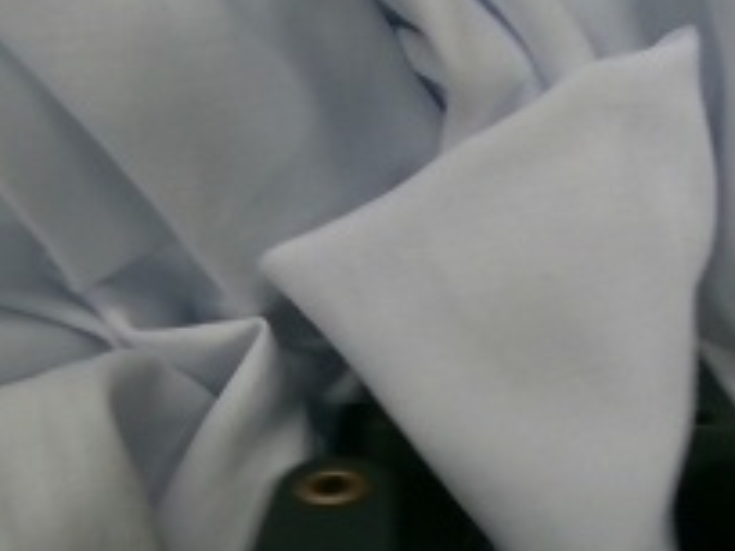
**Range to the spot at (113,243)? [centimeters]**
Roughly 10.9cm from the viewpoint.

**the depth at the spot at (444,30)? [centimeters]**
Approximately 9.6cm.

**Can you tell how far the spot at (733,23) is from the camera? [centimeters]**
About 8.5cm.

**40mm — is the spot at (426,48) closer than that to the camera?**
No

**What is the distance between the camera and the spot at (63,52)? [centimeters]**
Roughly 9.2cm from the viewpoint.

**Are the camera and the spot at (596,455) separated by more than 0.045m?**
Yes

